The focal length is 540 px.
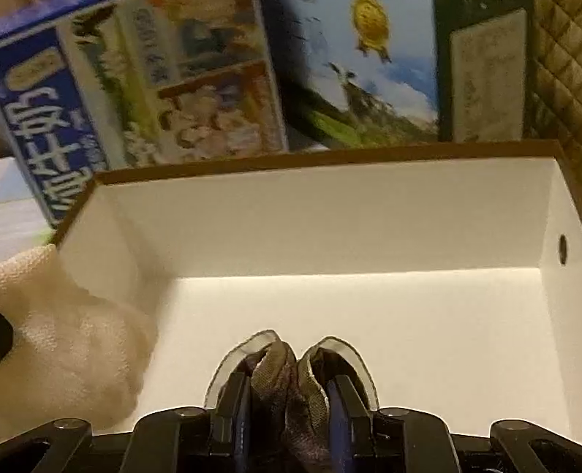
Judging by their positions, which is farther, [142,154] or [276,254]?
[142,154]

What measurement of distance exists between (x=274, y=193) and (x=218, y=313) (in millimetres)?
112

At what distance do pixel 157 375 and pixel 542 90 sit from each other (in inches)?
18.99

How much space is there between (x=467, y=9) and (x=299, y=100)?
0.256 m

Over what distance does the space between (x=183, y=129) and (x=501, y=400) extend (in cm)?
39.2

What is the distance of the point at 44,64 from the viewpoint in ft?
1.514

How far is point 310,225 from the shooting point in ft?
1.352

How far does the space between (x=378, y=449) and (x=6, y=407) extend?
16.5 cm

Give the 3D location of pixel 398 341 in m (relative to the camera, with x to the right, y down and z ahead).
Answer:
(0.077, 0.076, 0.386)

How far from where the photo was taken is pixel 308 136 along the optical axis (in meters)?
0.617

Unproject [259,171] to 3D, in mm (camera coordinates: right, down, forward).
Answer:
(-22, -46, 387)

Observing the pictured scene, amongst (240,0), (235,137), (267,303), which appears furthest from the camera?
(235,137)

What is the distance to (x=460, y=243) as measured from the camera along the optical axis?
403 millimetres

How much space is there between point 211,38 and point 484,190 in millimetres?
290

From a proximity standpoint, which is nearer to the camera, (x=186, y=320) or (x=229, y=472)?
(x=229, y=472)

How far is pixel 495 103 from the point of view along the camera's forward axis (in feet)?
1.444

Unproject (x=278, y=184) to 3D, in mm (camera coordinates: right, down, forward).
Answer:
(-9, -37, 391)

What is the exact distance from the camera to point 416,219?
39.5cm

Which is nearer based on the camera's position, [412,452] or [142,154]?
[412,452]

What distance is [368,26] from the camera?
0.427 m

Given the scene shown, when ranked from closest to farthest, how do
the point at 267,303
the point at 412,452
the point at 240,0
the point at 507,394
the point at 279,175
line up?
the point at 412,452 → the point at 507,394 → the point at 279,175 → the point at 267,303 → the point at 240,0

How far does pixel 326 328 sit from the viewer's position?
0.407 m

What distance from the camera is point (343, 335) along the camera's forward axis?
1.309 ft
